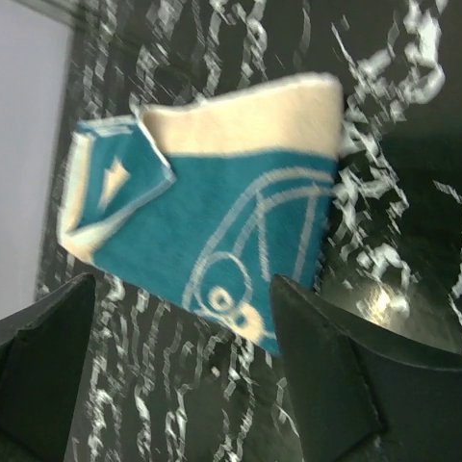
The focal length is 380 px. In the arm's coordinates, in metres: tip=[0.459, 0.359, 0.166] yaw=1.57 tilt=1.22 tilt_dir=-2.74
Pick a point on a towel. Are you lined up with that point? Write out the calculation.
Towel: at (195, 201)
Spot straight below the gripper: (350, 288)
Offset right in the image ≈ -0.114 m
Offset up in the image ≈ 0.077 m
Image right, in the arm's axes = (cos(yaw), sin(yaw)) = (cos(1.57), sin(1.57)) = (0.001, 1.000)
Image up, in the arm's axes = (-sin(yaw), cos(yaw)) = (-1.000, 0.001)
Move = offset right × image right + offset up × image up = -0.114 × (0.001, 1.000) + 0.077 × (-1.000, 0.001) = (-0.077, -0.114) m
Target = tip + move = (0.459, 0.359) + (-0.077, -0.114) = (0.382, 0.245) m
Length of the move = √((-0.077)² + (-0.114)²) = 0.138 m
Lined up (within 0.02 m)? 0.138 ≥ 0.02, so no
